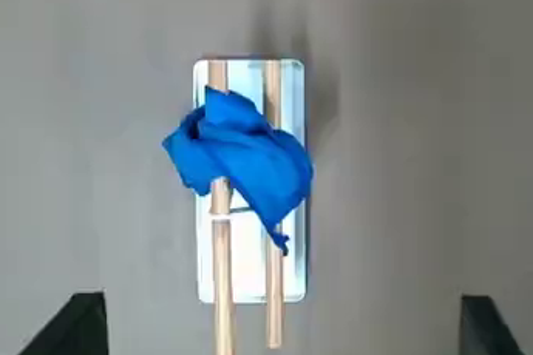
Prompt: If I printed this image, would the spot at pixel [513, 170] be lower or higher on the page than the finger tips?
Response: The spot at pixel [513, 170] is higher in the image.

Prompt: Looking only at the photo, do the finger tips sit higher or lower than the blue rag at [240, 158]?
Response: The finger tips are lower in the photo.

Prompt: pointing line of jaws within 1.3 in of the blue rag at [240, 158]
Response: nope

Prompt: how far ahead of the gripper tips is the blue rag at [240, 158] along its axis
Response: Around 0.284 m forward.

